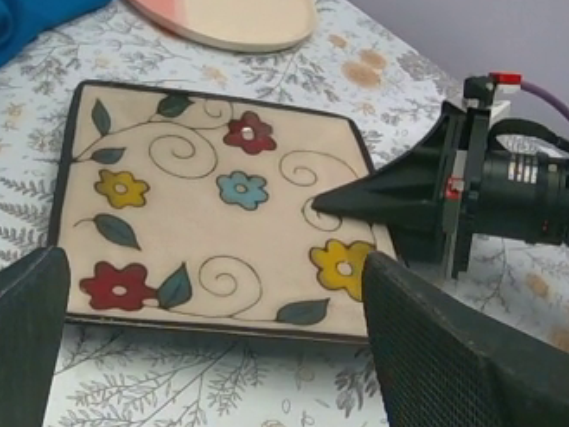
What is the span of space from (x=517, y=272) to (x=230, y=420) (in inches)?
10.61

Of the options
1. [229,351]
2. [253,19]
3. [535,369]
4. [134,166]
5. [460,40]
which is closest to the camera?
[535,369]

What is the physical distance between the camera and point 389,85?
651 mm

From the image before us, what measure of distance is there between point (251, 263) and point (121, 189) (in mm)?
92

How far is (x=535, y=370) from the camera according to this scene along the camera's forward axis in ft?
0.284

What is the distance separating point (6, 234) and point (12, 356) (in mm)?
285

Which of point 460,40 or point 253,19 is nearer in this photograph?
point 253,19

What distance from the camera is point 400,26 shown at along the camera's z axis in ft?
2.521

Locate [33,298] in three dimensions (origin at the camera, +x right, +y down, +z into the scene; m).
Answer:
(-0.046, 0.016, 0.122)

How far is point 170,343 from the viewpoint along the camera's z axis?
36.5 centimetres

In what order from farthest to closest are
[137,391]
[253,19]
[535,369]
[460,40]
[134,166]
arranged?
[460,40]
[253,19]
[134,166]
[137,391]
[535,369]

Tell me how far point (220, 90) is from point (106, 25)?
114mm

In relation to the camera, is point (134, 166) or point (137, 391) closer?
point (137, 391)

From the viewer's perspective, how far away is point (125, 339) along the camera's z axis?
35.6cm

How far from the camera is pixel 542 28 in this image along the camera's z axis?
68.1cm

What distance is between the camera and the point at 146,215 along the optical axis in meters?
0.404

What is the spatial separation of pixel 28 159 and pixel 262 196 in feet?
0.499

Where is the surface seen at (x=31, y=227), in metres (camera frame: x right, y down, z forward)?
(-0.147, 0.008, 0.383)

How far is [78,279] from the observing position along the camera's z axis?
35.1 cm

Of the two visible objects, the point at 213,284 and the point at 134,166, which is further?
the point at 134,166

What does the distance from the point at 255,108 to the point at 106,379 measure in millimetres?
245

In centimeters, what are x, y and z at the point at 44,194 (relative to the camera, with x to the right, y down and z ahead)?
(-14.7, -1.2, 40.3)

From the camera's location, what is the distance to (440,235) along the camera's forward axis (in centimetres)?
43.5
